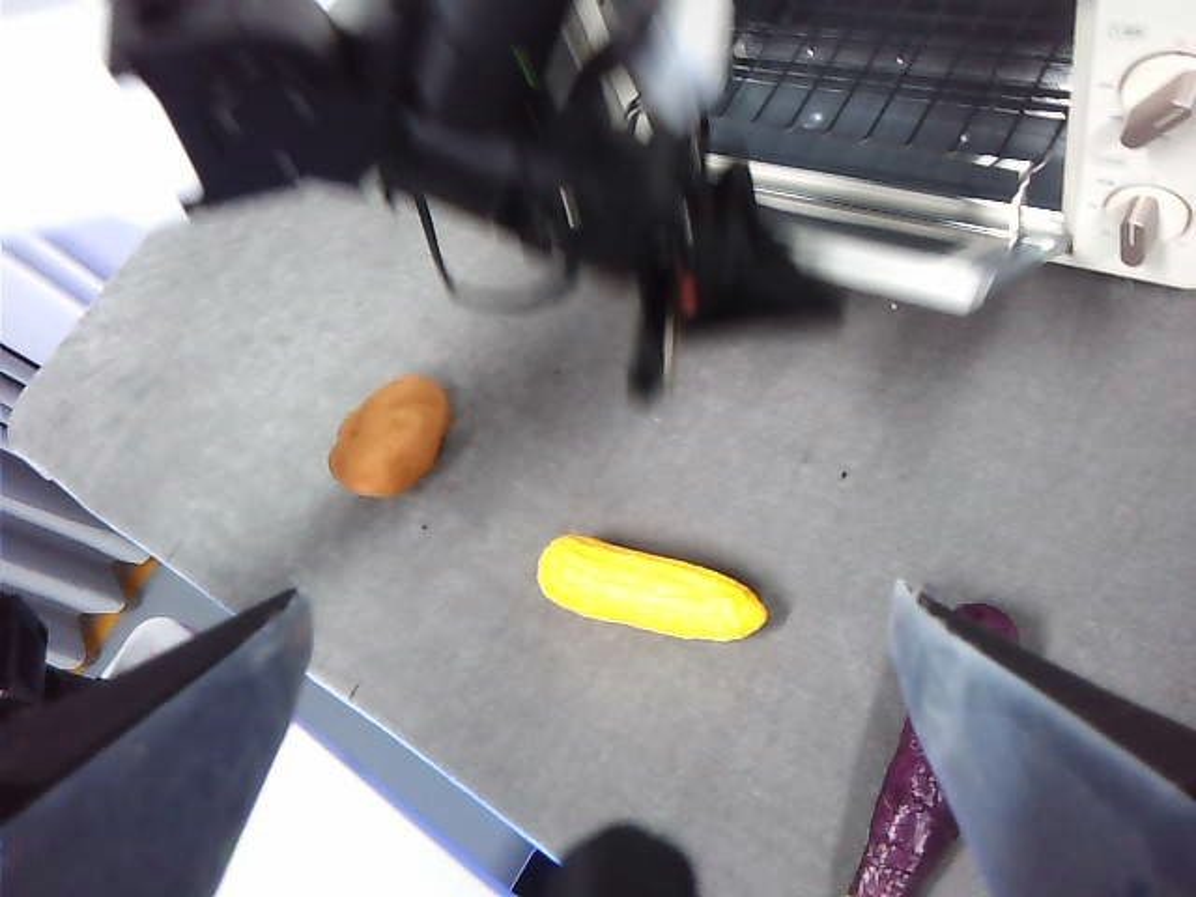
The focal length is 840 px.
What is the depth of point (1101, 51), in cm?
33.8
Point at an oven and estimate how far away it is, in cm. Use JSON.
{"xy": [937, 148], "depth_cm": 52.7}
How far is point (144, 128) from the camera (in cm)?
26.2
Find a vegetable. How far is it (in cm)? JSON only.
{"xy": [604, 580], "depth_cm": 46.4}
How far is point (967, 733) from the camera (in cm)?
11.1
